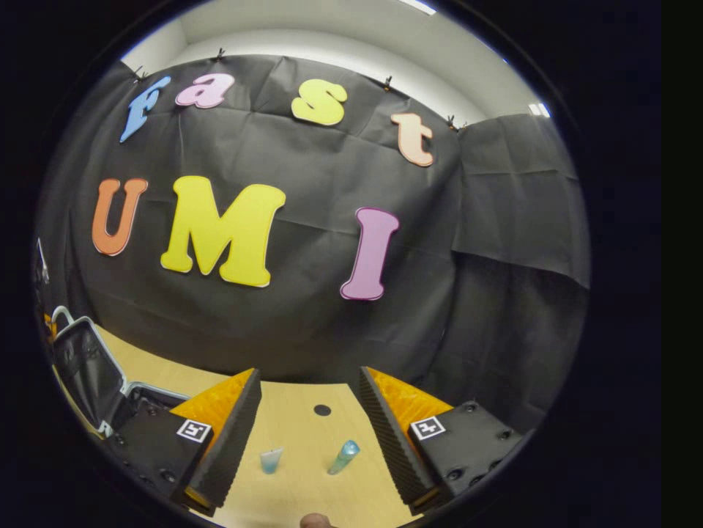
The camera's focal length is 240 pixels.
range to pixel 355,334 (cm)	82.4
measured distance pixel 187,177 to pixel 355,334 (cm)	82.4
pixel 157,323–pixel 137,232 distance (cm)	36.0
